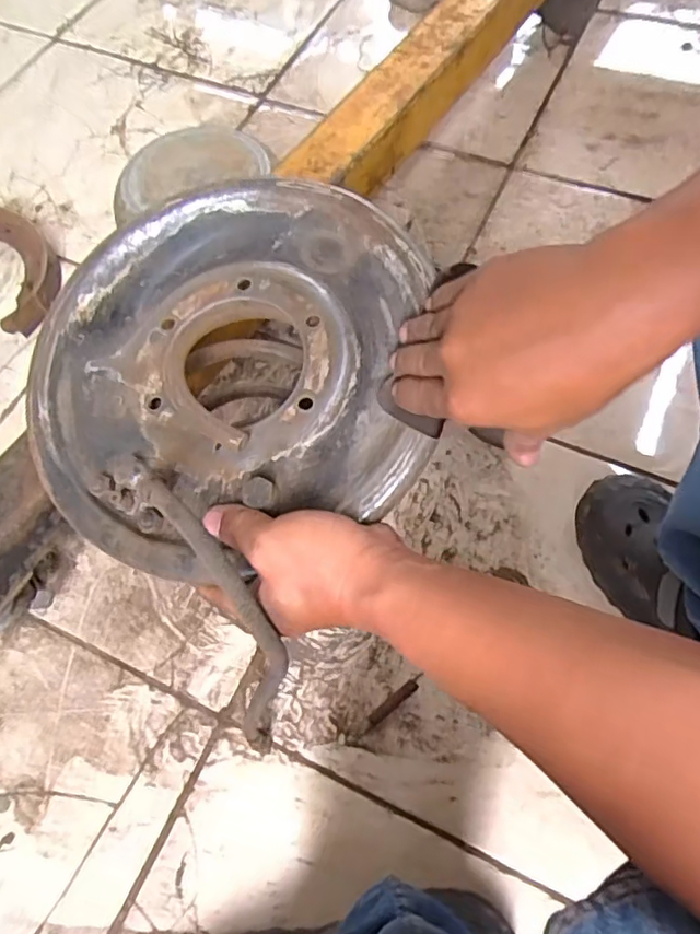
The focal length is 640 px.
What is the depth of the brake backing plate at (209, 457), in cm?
39.6
